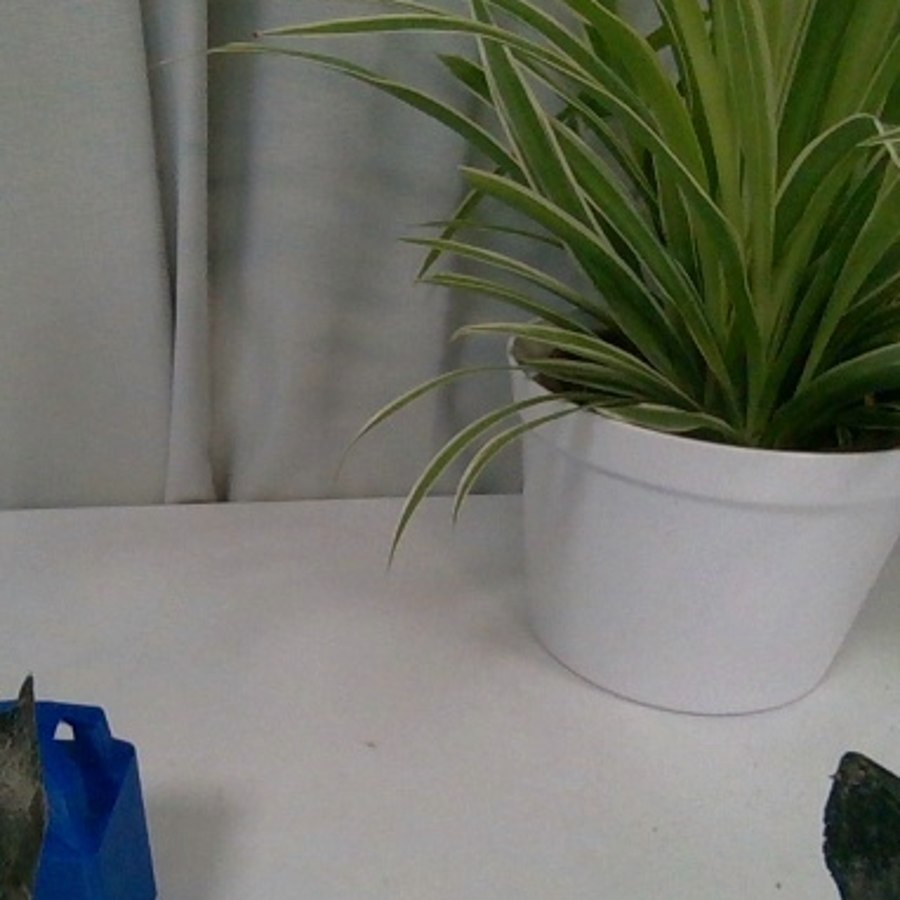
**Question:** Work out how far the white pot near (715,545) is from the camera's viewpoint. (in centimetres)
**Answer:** ~35 centimetres

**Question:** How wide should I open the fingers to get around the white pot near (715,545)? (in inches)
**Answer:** ~6 inches

